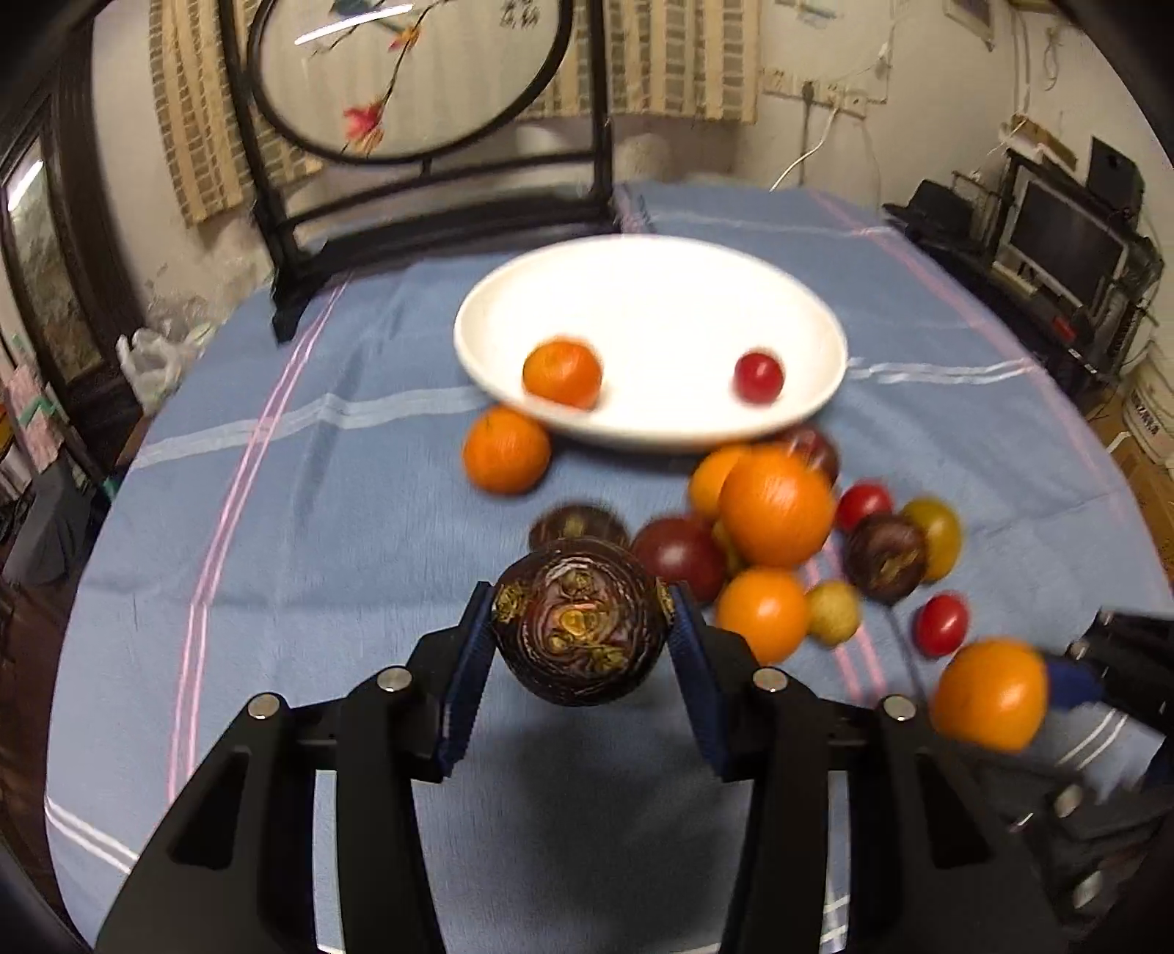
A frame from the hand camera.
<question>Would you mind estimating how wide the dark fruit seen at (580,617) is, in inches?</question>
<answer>I'd put it at 1.7 in.</answer>
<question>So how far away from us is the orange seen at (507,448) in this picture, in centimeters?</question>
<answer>21.0 cm from the camera.</answer>
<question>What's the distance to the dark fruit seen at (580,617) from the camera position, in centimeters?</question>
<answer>Around 10.1 cm.</answer>
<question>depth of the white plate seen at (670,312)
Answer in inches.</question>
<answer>It's about 12.6 in away.</answer>
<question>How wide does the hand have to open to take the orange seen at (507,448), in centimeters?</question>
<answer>Around 4.2 cm across.</answer>
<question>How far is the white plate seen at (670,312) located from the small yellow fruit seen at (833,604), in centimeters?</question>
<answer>24.4 cm or so.</answer>
